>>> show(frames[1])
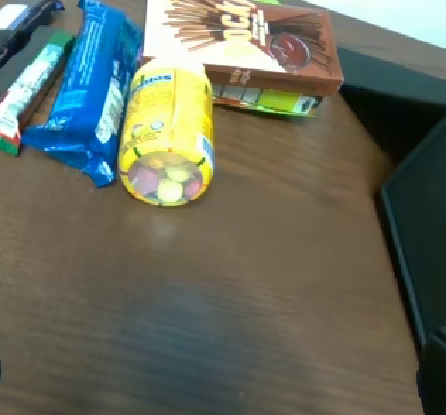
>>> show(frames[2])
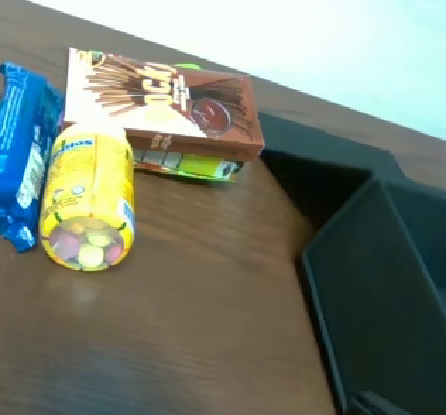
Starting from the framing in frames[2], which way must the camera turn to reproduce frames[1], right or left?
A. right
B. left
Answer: B
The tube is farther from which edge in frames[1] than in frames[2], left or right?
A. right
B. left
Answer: B
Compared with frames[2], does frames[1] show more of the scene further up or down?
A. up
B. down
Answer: B
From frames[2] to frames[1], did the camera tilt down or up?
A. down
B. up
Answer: A
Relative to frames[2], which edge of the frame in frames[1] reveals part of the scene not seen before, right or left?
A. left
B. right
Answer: A
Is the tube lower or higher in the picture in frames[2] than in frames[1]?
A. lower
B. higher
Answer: A
